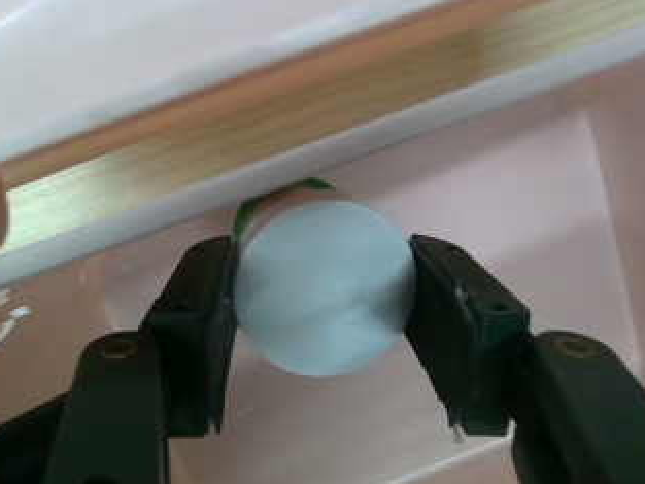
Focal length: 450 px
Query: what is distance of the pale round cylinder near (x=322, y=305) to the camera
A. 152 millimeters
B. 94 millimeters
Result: B. 94 millimeters
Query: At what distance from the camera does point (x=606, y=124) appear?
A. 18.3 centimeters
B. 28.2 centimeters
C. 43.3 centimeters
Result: A. 18.3 centimeters
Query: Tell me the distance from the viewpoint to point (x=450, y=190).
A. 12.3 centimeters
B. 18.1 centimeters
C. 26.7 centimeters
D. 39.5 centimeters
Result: B. 18.1 centimeters
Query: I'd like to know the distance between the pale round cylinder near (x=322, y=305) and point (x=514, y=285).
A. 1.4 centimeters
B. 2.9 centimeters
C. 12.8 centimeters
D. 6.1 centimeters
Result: C. 12.8 centimeters
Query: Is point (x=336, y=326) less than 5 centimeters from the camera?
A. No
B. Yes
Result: A. No
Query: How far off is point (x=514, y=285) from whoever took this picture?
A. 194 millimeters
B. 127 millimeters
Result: A. 194 millimeters
